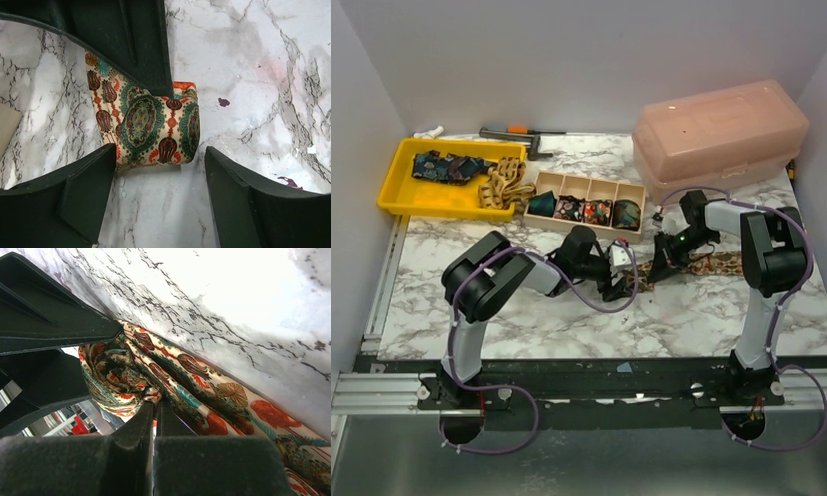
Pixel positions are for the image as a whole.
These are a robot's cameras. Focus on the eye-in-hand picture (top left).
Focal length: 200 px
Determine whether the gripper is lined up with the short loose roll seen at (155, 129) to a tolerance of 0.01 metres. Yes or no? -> No.
